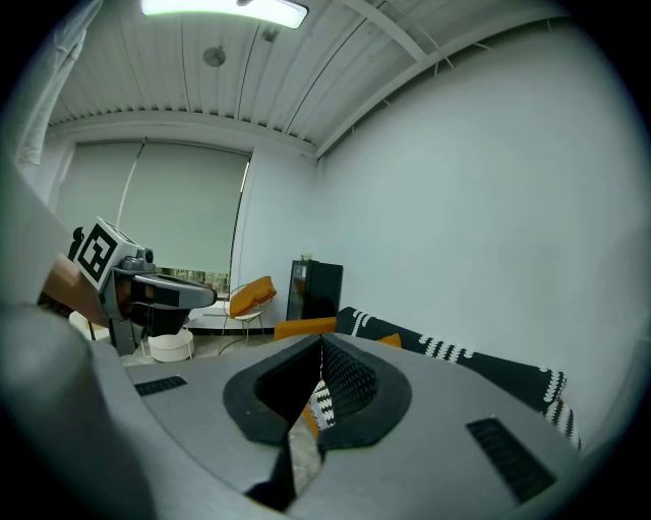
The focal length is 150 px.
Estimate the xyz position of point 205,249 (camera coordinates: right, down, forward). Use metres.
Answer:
(-1.477, -0.089, 1.644)

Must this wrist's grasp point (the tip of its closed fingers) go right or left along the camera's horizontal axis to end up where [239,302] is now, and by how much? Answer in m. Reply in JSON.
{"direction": "left", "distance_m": 0.813}

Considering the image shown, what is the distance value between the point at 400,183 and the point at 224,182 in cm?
207.8

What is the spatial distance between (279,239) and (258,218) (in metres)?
0.360

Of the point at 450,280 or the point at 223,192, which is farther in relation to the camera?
the point at 223,192

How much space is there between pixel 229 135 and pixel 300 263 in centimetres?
199.8

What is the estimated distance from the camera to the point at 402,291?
3.103 ft

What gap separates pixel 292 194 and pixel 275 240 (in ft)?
2.249

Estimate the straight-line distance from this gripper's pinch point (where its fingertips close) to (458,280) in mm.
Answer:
897

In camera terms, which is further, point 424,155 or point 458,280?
point 424,155

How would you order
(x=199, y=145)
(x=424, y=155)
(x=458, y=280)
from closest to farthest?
1. (x=458, y=280)
2. (x=424, y=155)
3. (x=199, y=145)

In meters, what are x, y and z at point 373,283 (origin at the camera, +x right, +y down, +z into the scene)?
(0.385, 0.215, 1.164)

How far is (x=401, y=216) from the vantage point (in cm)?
100.8

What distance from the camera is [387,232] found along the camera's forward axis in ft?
3.638

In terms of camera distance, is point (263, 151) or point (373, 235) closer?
point (373, 235)

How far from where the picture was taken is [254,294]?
1355mm

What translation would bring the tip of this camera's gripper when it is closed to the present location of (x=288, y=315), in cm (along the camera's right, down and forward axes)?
(-37.2, 56.5, 142.7)

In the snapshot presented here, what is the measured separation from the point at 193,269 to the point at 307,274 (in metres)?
1.496

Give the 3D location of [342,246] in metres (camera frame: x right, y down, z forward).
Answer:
(0.181, -0.105, 1.566)

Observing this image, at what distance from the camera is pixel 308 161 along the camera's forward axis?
2.155 metres

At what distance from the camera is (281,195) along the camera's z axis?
193.7cm

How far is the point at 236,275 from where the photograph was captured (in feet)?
5.465

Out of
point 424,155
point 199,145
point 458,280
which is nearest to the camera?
point 458,280

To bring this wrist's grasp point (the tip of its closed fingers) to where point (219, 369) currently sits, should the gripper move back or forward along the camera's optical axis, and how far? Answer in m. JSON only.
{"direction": "back", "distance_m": 0.052}

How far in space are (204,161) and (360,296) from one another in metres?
2.526

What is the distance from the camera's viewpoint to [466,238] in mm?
634

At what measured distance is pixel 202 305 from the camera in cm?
17.0
